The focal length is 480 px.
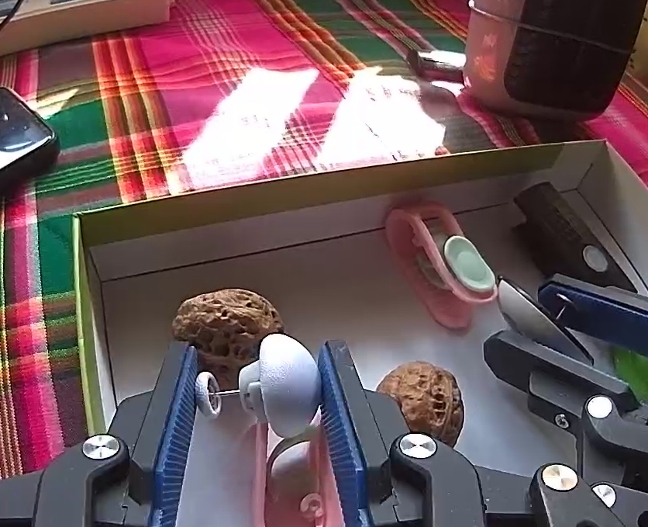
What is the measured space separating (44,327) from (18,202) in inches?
2.51

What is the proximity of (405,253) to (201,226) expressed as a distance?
0.242ft

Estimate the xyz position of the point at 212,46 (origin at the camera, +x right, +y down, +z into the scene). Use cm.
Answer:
(-6.5, -13.2, 26.4)

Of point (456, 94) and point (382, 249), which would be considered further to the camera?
point (456, 94)

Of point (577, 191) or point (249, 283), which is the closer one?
point (249, 283)

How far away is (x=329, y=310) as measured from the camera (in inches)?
6.39

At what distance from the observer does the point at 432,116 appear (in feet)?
0.822

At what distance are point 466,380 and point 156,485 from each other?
0.374ft

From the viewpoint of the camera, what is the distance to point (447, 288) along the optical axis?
16.6cm

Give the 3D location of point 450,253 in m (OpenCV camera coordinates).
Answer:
(0.043, -0.003, 0.159)

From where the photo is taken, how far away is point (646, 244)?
195 mm

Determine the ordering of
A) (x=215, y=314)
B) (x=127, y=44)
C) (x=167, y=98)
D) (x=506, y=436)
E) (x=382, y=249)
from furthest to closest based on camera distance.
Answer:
(x=127, y=44) → (x=167, y=98) → (x=382, y=249) → (x=506, y=436) → (x=215, y=314)

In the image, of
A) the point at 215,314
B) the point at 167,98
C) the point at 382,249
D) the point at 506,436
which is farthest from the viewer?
the point at 167,98

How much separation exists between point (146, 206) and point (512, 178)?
5.99 inches

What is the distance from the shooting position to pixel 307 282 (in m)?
0.167

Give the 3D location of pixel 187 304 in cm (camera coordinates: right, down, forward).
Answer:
(-3.7, 1.1, 12.6)

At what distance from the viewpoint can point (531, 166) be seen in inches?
7.75

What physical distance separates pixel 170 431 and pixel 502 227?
0.166m

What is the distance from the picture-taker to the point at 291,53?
0.889 ft

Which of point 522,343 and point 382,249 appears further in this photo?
point 382,249

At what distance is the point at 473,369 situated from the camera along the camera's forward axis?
0.520ft

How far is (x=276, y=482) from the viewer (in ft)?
0.373

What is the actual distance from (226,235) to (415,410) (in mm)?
83
